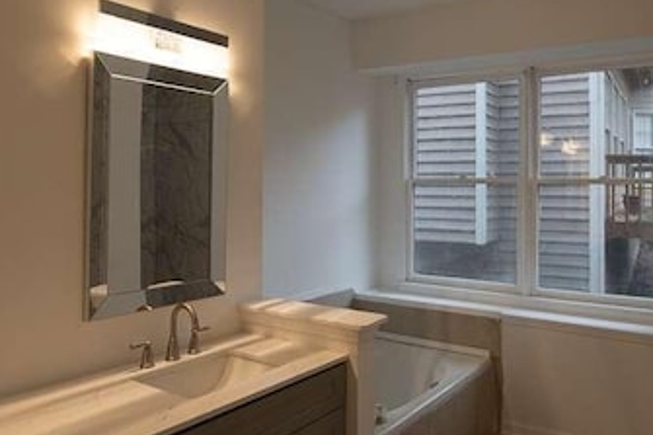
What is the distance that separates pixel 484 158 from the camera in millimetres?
3829

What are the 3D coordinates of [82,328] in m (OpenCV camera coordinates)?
(-0.81, 0.36, 1.89)

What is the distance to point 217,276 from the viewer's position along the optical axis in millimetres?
2283

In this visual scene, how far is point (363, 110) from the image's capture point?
3.97 m

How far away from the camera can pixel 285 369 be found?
6.37 ft

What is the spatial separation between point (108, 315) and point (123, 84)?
79 cm

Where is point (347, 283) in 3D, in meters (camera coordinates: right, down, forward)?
(0.17, 0.47, 3.93)

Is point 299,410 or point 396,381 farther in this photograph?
point 396,381

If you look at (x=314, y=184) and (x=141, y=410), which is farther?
(x=314, y=184)

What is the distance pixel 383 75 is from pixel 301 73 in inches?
34.4

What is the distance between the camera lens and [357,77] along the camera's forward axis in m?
3.90

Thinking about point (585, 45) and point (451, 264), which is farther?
point (451, 264)

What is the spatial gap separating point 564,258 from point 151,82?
9.24 ft

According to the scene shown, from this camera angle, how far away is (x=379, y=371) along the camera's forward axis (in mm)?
3592

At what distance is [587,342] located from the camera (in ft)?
10.2

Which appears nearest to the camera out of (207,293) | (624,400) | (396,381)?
(207,293)

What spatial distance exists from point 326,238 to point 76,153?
2.06 m

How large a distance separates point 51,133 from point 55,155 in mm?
69

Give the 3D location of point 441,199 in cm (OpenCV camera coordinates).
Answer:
(87, -14, 402)

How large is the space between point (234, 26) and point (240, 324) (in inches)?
50.8

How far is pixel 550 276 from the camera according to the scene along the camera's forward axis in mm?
3579

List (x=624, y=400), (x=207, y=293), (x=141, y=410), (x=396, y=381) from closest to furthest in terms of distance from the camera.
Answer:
1. (x=141, y=410)
2. (x=207, y=293)
3. (x=624, y=400)
4. (x=396, y=381)

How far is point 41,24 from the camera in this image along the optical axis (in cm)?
172
